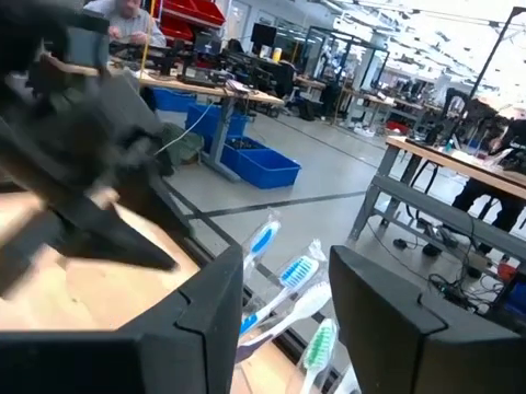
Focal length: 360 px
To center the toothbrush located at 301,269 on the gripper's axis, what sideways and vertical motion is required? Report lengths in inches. It's 1.1 in to the right and 3.5 in down in the gripper's frame.
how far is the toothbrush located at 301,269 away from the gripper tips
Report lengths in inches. Looks like 6.4 in.
